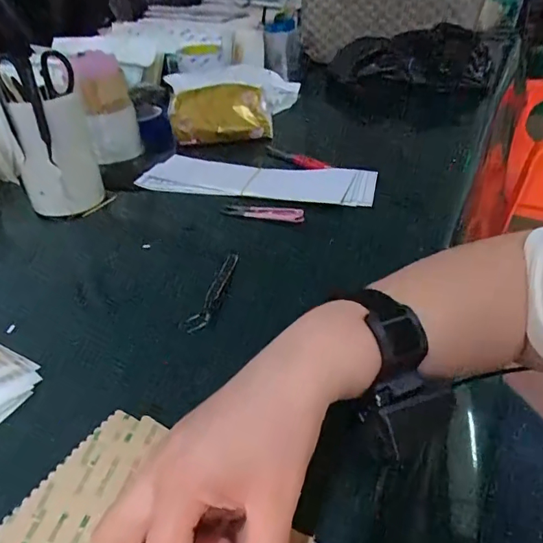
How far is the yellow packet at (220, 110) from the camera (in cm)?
74.2
